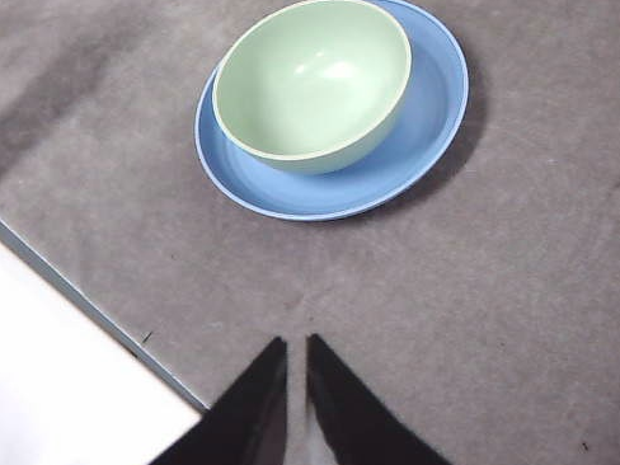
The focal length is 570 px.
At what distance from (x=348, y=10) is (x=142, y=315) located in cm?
25.4

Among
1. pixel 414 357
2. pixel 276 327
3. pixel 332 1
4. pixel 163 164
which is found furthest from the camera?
pixel 163 164

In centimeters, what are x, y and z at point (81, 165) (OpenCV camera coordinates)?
(-18.9, -5.5, 46.9)

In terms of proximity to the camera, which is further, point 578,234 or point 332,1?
point 332,1

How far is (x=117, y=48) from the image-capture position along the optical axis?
524 mm

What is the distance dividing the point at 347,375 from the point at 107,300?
1.109 feet

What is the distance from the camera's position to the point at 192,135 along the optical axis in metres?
0.455

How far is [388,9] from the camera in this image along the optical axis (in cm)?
43.4

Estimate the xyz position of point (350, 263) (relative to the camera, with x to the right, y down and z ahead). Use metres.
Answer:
(0.026, 0.020, 0.370)

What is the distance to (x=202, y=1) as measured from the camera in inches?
20.61

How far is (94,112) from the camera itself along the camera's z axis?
1.618 ft

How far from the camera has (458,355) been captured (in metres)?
0.329

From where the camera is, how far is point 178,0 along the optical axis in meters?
0.533

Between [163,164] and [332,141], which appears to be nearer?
[332,141]

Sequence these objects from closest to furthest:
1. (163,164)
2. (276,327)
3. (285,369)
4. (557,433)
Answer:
1. (285,369)
2. (557,433)
3. (276,327)
4. (163,164)

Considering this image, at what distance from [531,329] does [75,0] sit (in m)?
0.526

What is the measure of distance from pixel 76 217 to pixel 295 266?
18.8cm

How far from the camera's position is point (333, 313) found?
358mm

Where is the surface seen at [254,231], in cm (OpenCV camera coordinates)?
(-3.9, 0.0, 40.0)

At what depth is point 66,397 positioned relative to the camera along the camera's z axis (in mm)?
376

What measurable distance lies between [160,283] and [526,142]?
0.865ft

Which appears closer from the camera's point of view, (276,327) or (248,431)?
(248,431)

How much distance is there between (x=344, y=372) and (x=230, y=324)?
27.8 cm
